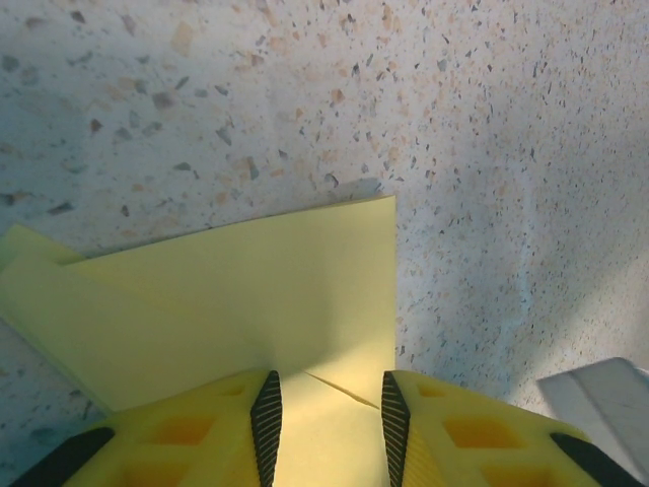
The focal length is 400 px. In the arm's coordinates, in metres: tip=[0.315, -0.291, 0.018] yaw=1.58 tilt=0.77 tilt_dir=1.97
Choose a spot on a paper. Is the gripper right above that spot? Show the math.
Paper: at (287, 293)
Spot straight below the gripper: (304, 371)
Error right in the picture ≈ -0.005 m
Error up in the picture ≈ 0.022 m
Picture right, in the arm's axes = (cos(yaw), sin(yaw)) = (cos(1.58), sin(1.58)) = (-0.009, 1.000)
Picture up, in the arm's axes = (-sin(yaw), cos(yaw)) = (-1.000, -0.009)
Move = error right × picture right + error up × picture up = -0.005 × (-0.009, 1.000) + 0.022 × (-1.000, -0.009) = (-0.022, -0.005) m
Target = tip + move = (0.315, -0.291) + (-0.022, -0.005) = (0.293, -0.296) m
Distance to move = √((-0.022)² + (-0.005)²) = 0.023 m
Lined up (within 0.02 m)? 0.023 ≥ 0.02, so no
